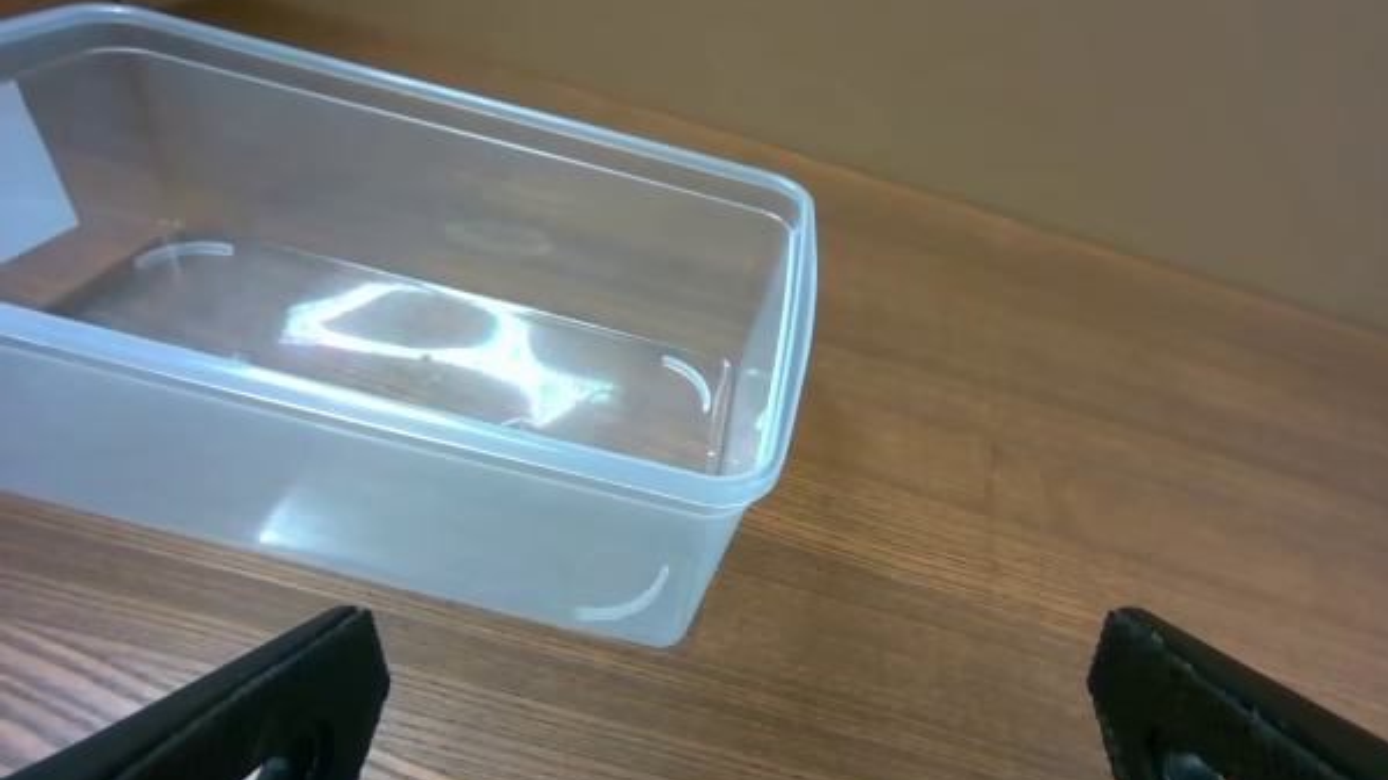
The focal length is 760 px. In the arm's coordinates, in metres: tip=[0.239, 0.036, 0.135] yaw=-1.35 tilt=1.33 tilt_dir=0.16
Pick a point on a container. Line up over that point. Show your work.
Container: at (409, 314)
Where the gripper would land: below the image
Offset right in the image ≈ -0.127 m
Offset up in the image ≈ 0.237 m
Image right, in the arm's axes = (cos(yaw), sin(yaw)) = (cos(-1.35), sin(-1.35)) = (0.219, -0.976)
Image up, in the arm's axes = (-sin(yaw), cos(yaw)) = (0.976, 0.219)
Move = offset right × image right + offset up × image up = -0.127 × (0.219, -0.976) + 0.237 × (0.976, 0.219) = (0.203, 0.176) m
New position = tip + move = (0.239, 0.036) + (0.203, 0.176) = (0.442, 0.212) m
Distance to move = √(0.203² + 0.176²) = 0.269 m
Already lined up (within 0.02 m)? 0.269 ≥ 0.02, so no
